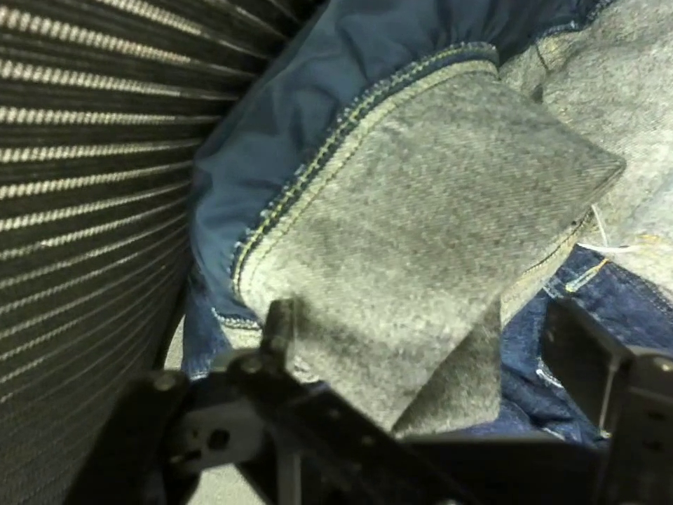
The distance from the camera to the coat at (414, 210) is 15.8 cm.
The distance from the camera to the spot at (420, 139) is 16.1 cm.
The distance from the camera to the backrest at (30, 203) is 13.4 cm.
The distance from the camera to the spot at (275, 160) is 16.7 cm.
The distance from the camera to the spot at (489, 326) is 18.2 cm.
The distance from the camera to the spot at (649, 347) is 32.9 cm.
